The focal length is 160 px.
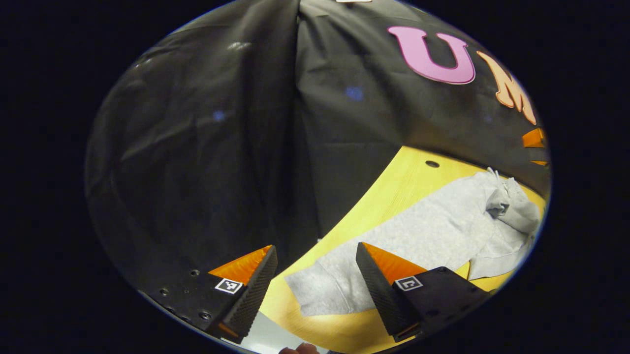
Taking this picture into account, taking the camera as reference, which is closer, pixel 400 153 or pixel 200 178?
pixel 200 178

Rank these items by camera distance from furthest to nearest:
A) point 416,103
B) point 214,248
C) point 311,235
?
1. point 311,235
2. point 416,103
3. point 214,248

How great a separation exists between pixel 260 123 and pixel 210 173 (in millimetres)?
201

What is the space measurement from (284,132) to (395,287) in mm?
524

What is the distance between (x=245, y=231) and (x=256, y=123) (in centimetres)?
35.3

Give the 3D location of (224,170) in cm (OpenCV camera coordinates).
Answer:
(-21.0, -2.4, 32.3)

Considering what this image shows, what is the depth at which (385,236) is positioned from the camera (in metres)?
0.219

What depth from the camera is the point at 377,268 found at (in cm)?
9.1

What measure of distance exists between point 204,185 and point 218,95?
0.229m

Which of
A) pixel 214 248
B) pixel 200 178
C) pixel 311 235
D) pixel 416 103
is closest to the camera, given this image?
pixel 200 178

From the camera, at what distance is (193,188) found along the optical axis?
0.873 feet

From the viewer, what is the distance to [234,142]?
1.067ft

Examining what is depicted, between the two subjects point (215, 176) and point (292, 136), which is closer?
point (215, 176)

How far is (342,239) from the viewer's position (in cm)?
23.5

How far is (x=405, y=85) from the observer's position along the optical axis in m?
0.383

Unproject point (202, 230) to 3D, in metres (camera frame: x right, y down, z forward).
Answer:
(-0.274, 0.139, 0.294)

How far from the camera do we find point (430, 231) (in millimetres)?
204

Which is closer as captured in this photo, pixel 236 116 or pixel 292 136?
pixel 236 116

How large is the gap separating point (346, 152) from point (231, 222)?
50.3cm

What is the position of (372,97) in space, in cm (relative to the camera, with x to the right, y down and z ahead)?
(21.3, -34.4, 47.3)

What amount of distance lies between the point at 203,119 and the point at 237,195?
23.2 cm

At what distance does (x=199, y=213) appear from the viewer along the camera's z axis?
0.287 metres

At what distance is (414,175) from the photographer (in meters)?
0.375
